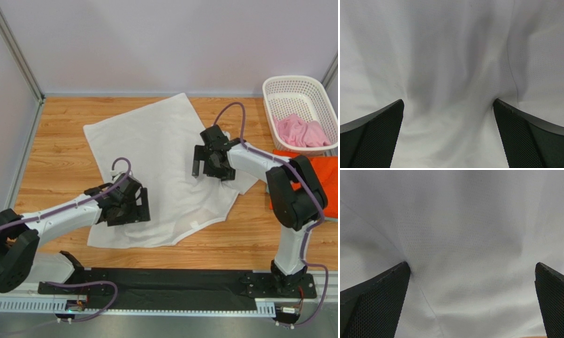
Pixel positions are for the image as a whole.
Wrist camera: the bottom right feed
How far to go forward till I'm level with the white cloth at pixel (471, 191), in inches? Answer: 1.2
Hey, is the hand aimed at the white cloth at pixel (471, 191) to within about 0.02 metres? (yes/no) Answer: No.
